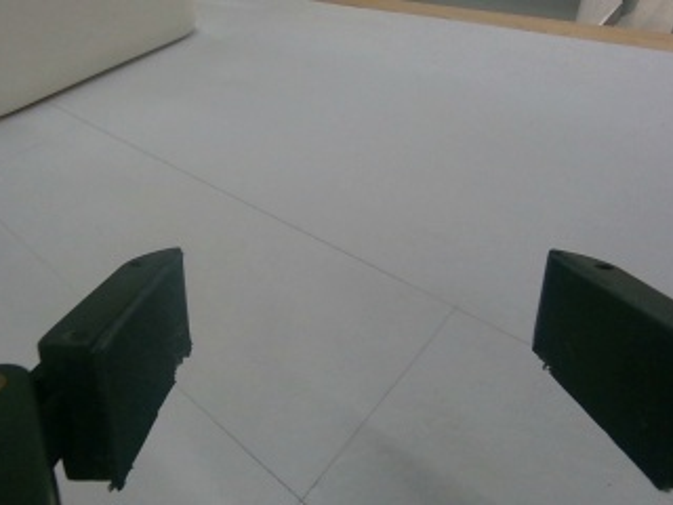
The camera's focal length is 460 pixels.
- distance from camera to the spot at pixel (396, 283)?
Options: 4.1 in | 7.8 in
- 7.8 in
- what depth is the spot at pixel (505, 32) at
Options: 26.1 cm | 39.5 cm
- 39.5 cm
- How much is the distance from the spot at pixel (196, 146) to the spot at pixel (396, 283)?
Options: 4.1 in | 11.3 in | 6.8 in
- 6.8 in
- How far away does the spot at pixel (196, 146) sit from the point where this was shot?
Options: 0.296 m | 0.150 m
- 0.296 m
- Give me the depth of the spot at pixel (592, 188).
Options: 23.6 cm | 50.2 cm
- 23.6 cm
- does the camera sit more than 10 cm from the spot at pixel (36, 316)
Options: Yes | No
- Yes
